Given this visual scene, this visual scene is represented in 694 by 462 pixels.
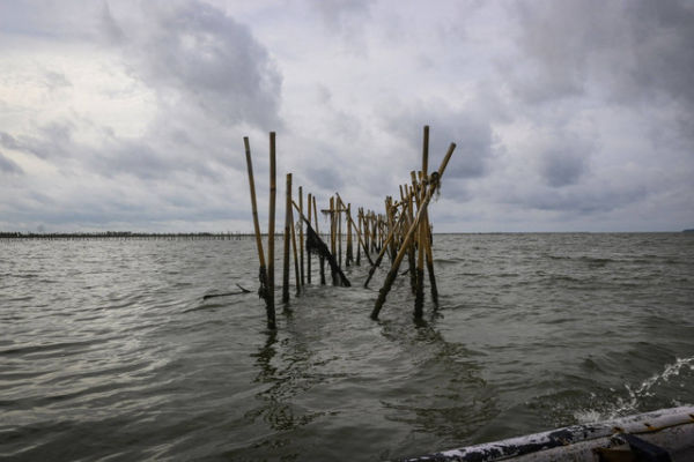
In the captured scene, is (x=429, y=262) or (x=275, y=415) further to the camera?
(x=429, y=262)

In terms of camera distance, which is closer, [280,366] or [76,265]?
[280,366]

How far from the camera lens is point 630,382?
4.95m

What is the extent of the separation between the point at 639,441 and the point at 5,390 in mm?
6358

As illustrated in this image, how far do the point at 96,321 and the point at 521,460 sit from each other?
30.0 feet

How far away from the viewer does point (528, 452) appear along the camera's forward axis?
2246mm

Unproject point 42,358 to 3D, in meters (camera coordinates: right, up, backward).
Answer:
(-4.67, -1.96, -6.05)

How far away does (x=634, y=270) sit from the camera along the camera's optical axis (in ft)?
59.2

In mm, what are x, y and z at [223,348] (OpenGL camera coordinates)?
(-2056, -1960, -6594)

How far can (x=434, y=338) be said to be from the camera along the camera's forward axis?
6926 millimetres

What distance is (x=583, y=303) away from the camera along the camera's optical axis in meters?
10.4

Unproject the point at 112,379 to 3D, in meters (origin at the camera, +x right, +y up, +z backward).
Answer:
(-3.06, -1.94, -5.17)

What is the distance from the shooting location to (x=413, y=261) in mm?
11172

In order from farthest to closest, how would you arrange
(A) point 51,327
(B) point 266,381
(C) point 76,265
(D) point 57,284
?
(C) point 76,265 → (D) point 57,284 → (A) point 51,327 → (B) point 266,381

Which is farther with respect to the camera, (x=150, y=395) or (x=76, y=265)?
(x=76, y=265)

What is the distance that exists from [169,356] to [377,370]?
10.8 feet

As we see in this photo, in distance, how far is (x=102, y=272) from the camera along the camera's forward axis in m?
19.9

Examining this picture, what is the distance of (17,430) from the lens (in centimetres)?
381

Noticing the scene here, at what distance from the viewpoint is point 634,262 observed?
22266 millimetres

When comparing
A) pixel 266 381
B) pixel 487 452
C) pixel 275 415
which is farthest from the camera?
pixel 266 381

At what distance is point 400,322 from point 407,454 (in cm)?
499

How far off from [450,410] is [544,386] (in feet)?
4.68

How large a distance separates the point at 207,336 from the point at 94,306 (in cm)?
500
